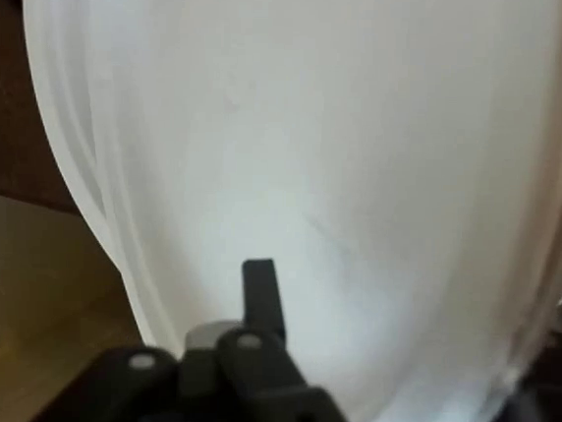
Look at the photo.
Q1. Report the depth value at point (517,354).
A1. Approximately 5.0 inches

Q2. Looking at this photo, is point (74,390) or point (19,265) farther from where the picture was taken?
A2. Point (19,265)

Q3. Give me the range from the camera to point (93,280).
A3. Approximately 22.3 inches

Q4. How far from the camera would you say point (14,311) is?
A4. Approximately 19.2 inches

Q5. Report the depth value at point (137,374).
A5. Approximately 4.4 inches

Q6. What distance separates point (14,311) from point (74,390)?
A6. Approximately 16.2 inches

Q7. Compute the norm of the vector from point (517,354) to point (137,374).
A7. Approximately 2.6 inches

